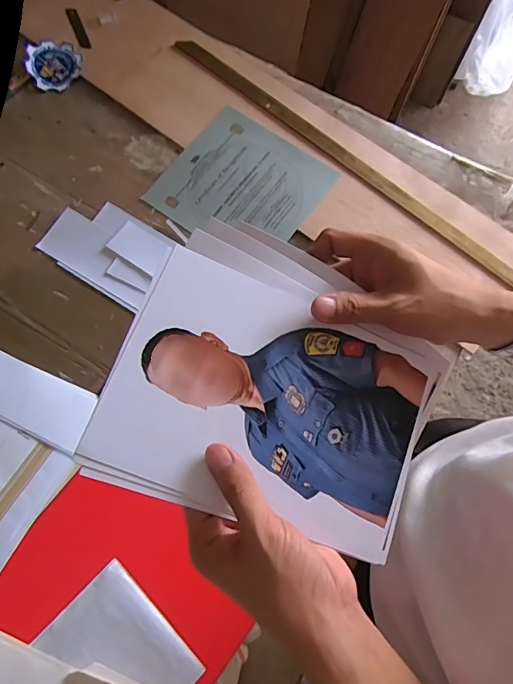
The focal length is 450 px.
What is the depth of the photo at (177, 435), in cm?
30.4
